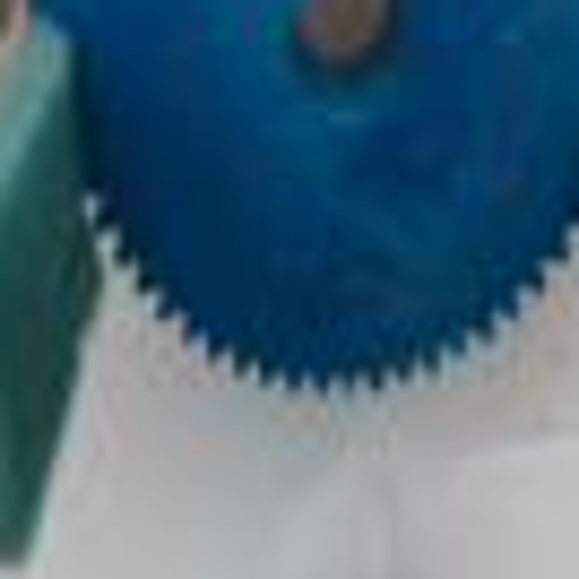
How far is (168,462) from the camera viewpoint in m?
0.270

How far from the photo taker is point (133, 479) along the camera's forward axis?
10.72 inches

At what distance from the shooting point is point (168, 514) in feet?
0.915

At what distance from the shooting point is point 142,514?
0.912 feet

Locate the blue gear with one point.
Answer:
(324, 142)

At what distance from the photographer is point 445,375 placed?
0.286 metres

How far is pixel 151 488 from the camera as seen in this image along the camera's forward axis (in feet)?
0.898

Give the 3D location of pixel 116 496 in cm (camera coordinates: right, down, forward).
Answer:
(-7.5, 9.1, 27.5)

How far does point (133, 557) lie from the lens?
28.6 cm

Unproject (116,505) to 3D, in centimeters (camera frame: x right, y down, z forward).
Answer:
(-7.6, 9.6, 27.6)

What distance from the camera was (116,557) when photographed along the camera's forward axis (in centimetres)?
28.5
